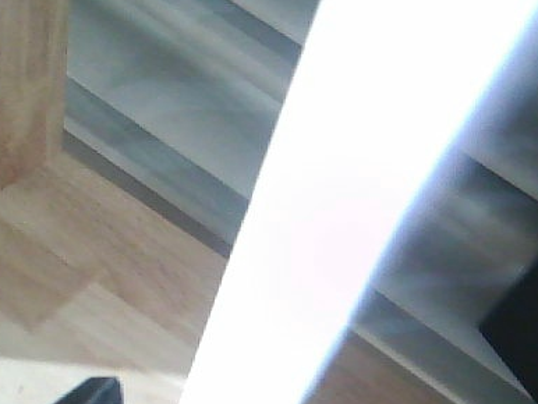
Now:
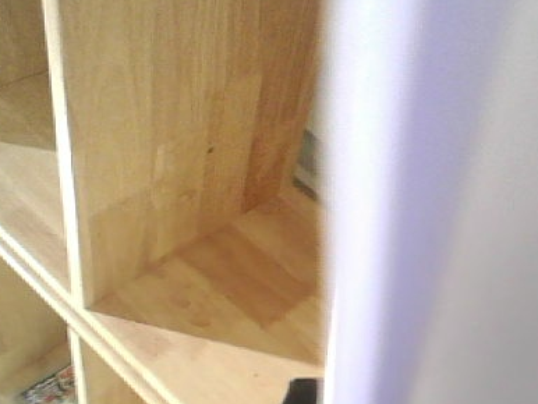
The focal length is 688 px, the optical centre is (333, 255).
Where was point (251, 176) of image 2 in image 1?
[1, 146]
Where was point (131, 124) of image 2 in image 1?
out of view
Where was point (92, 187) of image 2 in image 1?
out of view
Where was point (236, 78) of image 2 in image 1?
out of view
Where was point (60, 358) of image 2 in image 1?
out of view
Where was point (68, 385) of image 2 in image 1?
out of view
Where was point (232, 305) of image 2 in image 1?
out of view
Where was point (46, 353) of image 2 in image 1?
out of view
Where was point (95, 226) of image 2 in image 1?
out of view
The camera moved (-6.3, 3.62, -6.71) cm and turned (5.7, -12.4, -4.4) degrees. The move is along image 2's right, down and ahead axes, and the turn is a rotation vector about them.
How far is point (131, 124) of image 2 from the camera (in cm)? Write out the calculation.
Match in image 1: out of view, so can't triangulate
Estimated depth ~ 55.4 cm
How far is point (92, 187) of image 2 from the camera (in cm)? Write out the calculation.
Match in image 1: out of view, so can't triangulate
Estimated depth ~ 56.6 cm
